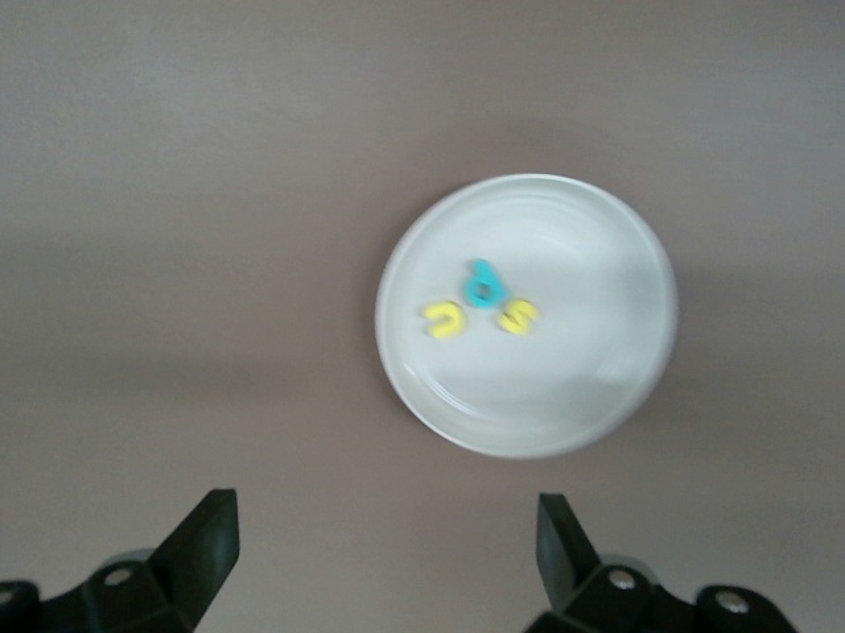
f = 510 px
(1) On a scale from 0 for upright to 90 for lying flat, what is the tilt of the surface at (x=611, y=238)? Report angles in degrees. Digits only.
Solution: 64
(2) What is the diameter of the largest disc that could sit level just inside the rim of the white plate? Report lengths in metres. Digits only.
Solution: 0.19
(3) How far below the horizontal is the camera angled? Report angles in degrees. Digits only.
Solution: 75
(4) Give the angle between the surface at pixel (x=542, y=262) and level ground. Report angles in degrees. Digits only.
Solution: 0
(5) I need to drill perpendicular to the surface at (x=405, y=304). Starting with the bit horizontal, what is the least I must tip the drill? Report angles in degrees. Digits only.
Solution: 70
